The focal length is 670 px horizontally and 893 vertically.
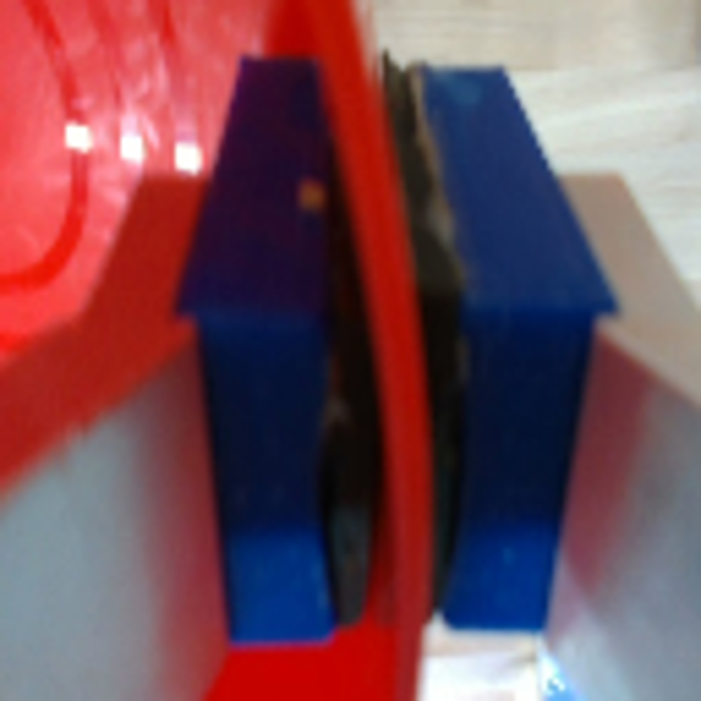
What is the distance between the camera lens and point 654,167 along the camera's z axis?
0.37 m

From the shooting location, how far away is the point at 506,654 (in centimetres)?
40.3

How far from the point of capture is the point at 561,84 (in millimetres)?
347

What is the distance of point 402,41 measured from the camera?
0.34 meters

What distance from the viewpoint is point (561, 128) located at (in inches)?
14.00

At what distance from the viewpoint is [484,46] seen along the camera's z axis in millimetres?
339

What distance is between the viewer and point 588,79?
13.65 inches
